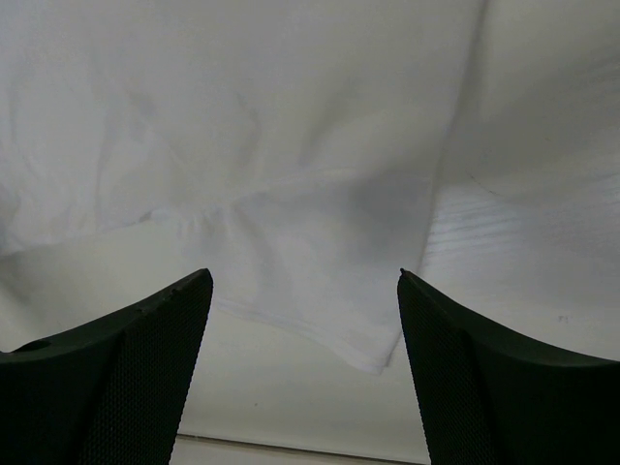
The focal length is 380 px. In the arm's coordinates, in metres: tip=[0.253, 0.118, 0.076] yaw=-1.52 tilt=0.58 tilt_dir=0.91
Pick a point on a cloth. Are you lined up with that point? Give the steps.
Cloth: pixel (289, 128)
Going straight down, the gripper lands at: (363, 213)
Offset right in the image ≈ -0.041 m
Offset up in the image ≈ 0.040 m
Image right, in the arm's axes = (cos(yaw), sin(yaw)) = (cos(-1.52), sin(-1.52)) = (0.051, -0.999)
Image up, in the arm's axes = (-sin(yaw), cos(yaw)) = (0.999, 0.051)
Move = offset right × image right + offset up × image up = -0.041 × (0.051, -0.999) + 0.040 × (0.999, 0.051) = (0.038, 0.043) m
New position = tip + move = (0.253, 0.118) + (0.038, 0.043) = (0.291, 0.161) m
Length of the move = √(0.038² + 0.043²) = 0.057 m
Lined up (within 0.02 m)? 0.057 ≥ 0.02, so no
